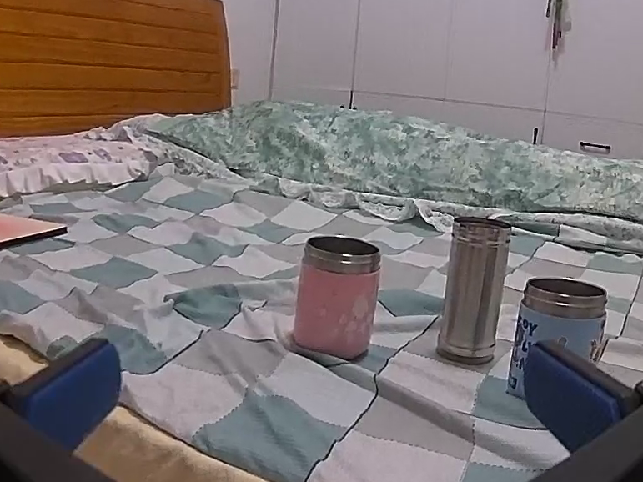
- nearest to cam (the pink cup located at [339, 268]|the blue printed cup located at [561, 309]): the blue printed cup
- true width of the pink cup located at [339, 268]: 80 mm
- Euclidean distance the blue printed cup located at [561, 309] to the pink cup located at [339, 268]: 214 mm
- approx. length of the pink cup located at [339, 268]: 125 mm
